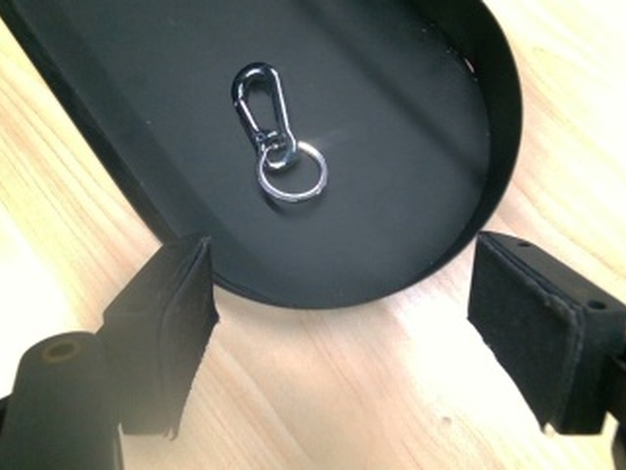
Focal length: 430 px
Input: Range to pixel (44, 232), in millimetres?
Output: 182 mm
Input: Which one is more in the foreground, pixel (611, 85) or pixel (583, 386)?
Output: pixel (583, 386)
Input: How far off is pixel (132, 226) from whoever took this picture, in millimetres?
Output: 181 mm
Input: Work out how far pixel (374, 102) is from the camera's viewpoint. Measure in millimetres.
Output: 188 mm
Input: What is the true 3D distance from pixel (441, 349) to pixel (583, 386), in millimetres?
Output: 101 mm
